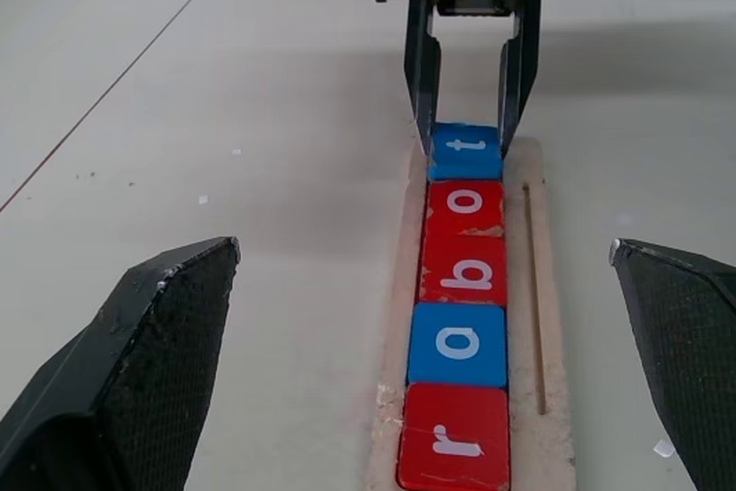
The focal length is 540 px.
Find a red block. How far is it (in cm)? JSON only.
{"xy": [454, 436], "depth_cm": 16.0}
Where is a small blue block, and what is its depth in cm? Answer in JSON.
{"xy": [457, 339], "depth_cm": 18.2}
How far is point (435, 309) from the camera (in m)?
0.19
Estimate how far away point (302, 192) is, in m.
0.25
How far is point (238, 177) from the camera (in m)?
0.26
